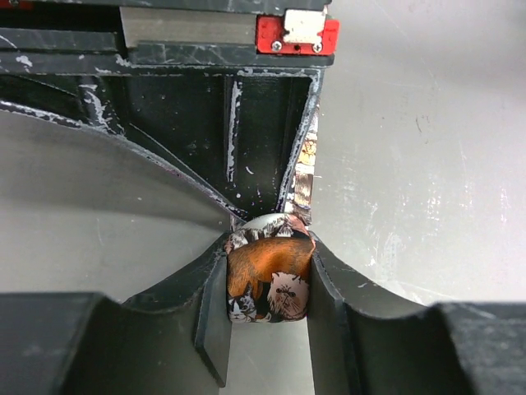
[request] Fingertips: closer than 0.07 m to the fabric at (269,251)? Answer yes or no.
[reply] Yes.
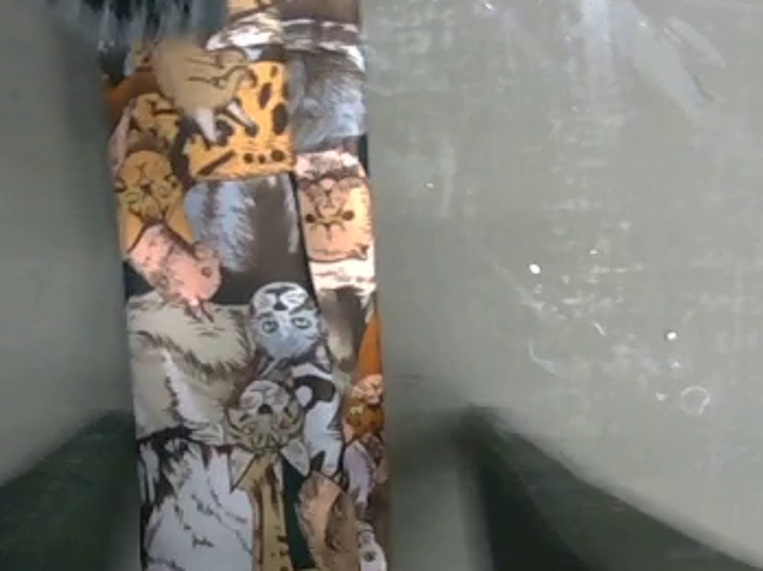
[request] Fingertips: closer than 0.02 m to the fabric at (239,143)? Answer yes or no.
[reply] No.
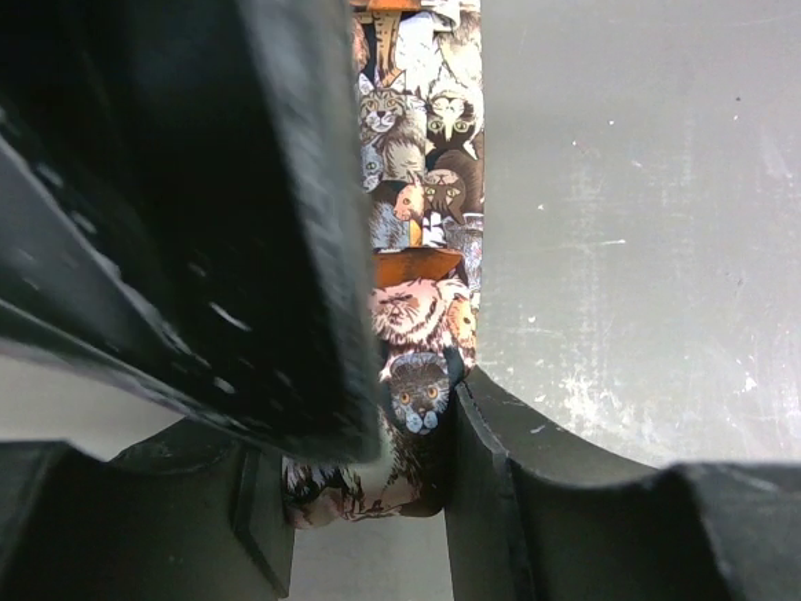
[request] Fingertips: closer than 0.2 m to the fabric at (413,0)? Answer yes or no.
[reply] Yes.
